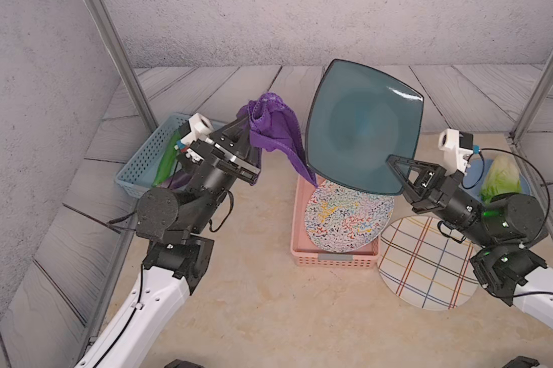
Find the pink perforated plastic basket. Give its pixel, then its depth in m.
(304, 253), 0.889 m
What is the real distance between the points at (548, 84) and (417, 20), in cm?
44.4
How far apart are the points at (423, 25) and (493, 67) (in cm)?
26.1
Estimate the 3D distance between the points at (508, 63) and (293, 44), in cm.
61.2
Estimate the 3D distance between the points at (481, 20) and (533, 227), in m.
0.670
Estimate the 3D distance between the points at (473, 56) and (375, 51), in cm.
27.6
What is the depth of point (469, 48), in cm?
104.4
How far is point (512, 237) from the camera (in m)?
0.523
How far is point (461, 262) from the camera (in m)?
0.945
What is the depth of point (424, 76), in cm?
110.9
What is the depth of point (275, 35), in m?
1.015
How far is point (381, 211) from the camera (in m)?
0.942
